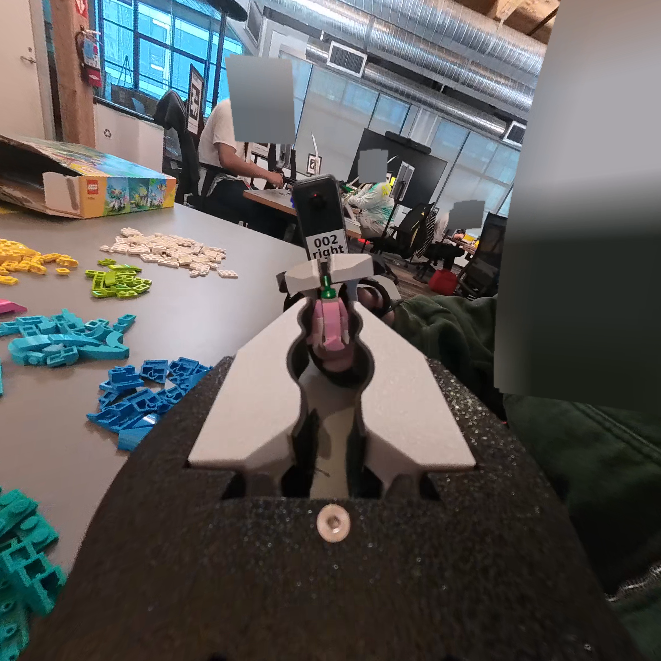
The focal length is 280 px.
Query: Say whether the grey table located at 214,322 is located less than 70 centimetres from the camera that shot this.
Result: Yes
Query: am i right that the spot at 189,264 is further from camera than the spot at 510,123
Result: No
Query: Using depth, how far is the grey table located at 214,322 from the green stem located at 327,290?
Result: 19.8 centimetres
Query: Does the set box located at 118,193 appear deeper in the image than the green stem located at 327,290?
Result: Yes
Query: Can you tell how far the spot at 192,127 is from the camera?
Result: 157.0 centimetres
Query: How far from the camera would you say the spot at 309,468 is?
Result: 18.4 centimetres
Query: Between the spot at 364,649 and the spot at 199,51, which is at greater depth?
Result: The spot at 199,51
